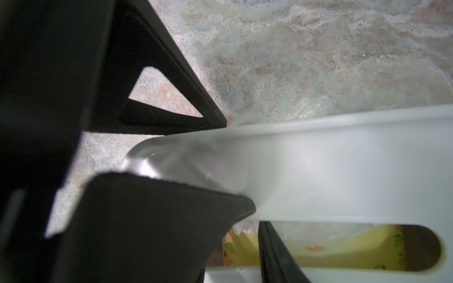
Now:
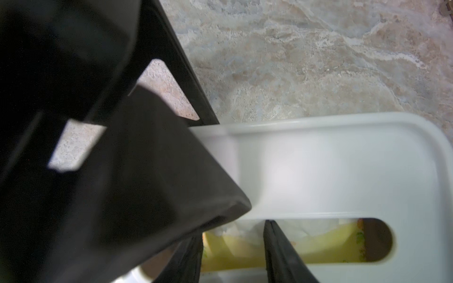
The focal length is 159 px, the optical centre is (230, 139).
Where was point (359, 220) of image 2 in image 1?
[397, 224]
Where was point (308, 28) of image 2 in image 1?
[340, 9]
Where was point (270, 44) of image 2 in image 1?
[296, 33]
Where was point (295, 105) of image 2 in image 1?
[324, 96]
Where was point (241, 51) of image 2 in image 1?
[265, 43]
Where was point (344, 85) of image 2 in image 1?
[384, 71]
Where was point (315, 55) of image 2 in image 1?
[348, 40]
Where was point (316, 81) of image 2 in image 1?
[349, 69]
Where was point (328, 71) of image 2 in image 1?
[364, 56]
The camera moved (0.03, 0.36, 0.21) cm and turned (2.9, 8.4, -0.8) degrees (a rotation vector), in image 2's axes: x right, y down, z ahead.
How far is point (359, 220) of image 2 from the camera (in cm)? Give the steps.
In image 1: (397, 224)
Lens distortion: small, but non-square pixels can throw off triangulation
Estimated depth: about 10.8 cm
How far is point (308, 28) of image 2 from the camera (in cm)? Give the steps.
In image 1: (340, 9)
Lens distortion: small, but non-square pixels can throw off triangulation
Estimated depth: about 15.6 cm
